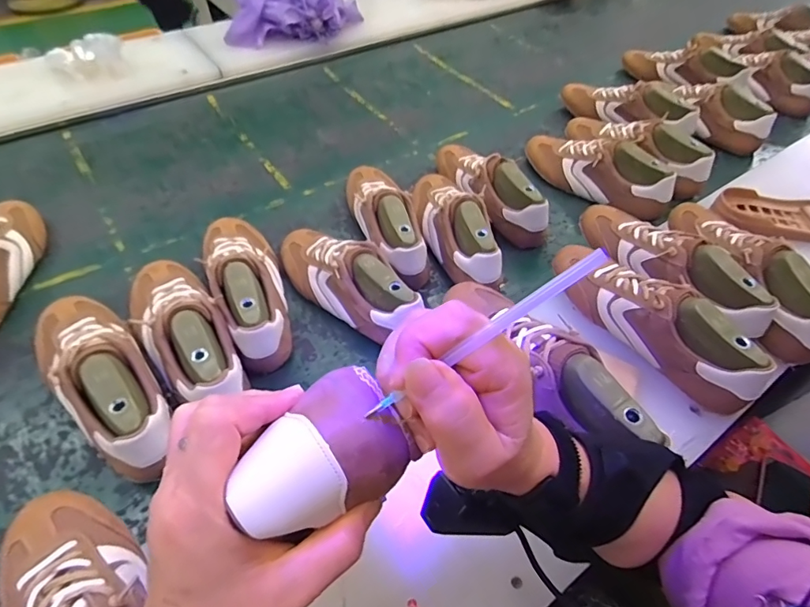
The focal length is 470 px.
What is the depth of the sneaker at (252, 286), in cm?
62.2
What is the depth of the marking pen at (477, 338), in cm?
20.1
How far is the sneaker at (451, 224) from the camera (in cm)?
70.3
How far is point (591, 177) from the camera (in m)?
0.795
